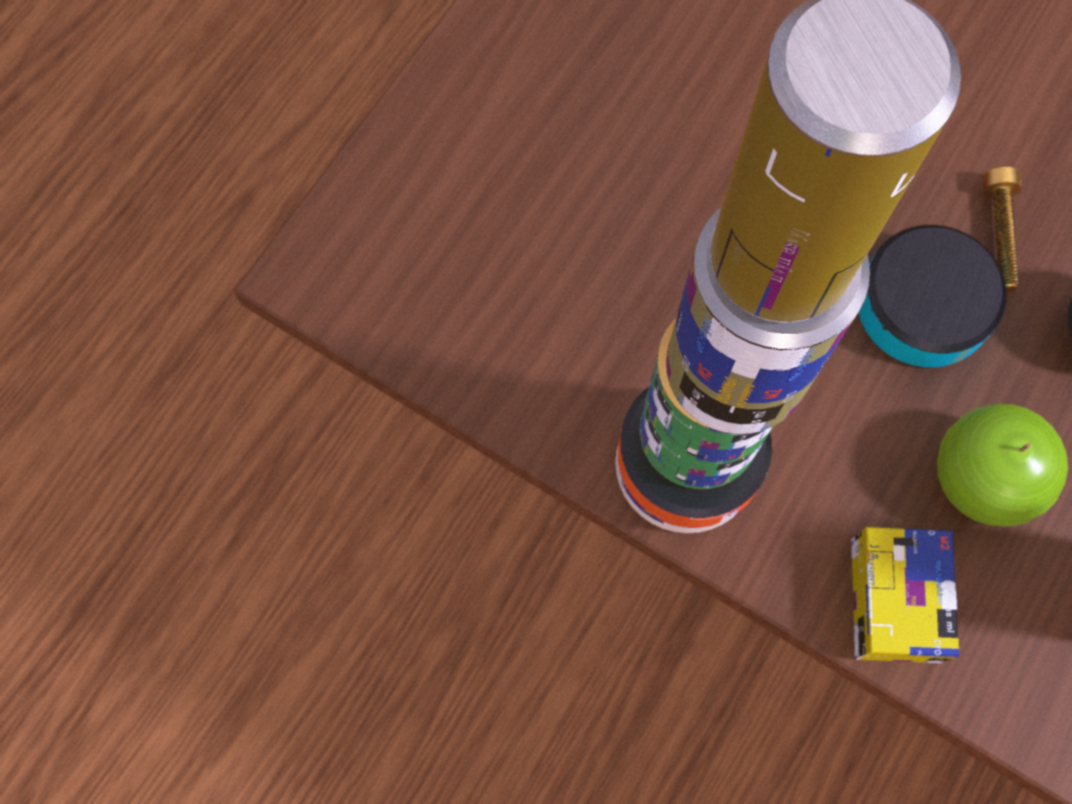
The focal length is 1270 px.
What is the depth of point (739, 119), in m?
0.85
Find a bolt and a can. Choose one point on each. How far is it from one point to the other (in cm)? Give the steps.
Bolt: pixel (1002, 194), depth ≈ 81.3 cm
Can: pixel (933, 296), depth ≈ 77.2 cm
Gap across the image ≈ 8.9 cm
Depth gap = 81.3 - 77.2 = 4.1 cm
Straight-line distance = √(gap across the image² + depth gap²) = √(8.9² + 4.1²) = 9.8 cm
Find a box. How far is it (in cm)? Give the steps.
Position in the image: (904, 595)
Edges: (903, 529), (907, 661)
Apparent size = √((907 - 903)² + (661 - 529)²) = 132 px
Actual size ≈ 7.4 cm
Depth = focal length × actual size / apparent size = 1270 × 7.4 / 132 = 71.2 cm
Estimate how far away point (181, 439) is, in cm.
149.5
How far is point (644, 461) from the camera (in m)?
0.70
